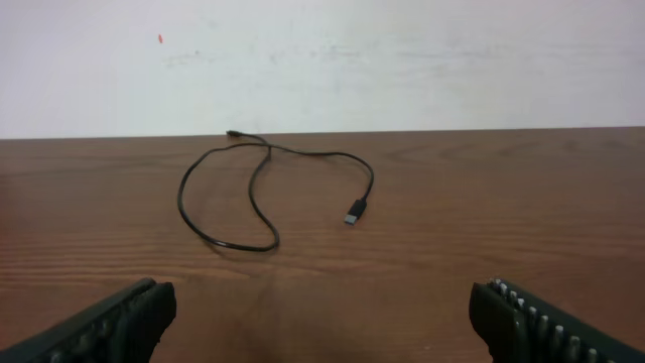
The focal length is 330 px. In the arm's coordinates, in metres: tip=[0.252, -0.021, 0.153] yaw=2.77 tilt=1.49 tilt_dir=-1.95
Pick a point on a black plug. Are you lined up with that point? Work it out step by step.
Black plug: pixel (359, 206)
Going straight down, the gripper lands: below the image
Gap right in the image ≈ 0.048 m
Gap up in the image ≈ 0.272 m
Image right, in the arm's axes = (cos(yaw), sin(yaw)) = (cos(2.77), sin(2.77)) = (-0.932, 0.363)
Image up, in the arm's axes = (-sin(yaw), cos(yaw)) = (-0.363, -0.932)
Move = gap right · image right + gap up · image up = 0.048 · (-0.932, 0.363) + 0.272 · (-0.363, -0.932) = (-0.143, -0.236) m
New position = tip + move = (0.252, -0.021) + (-0.143, -0.236) = (0.109, -0.257) m
Length of the move = √((-0.143)² + (-0.236)²) = 0.276 m
Lined up (within 0.02 m)? 0.276 ≥ 0.02, so no
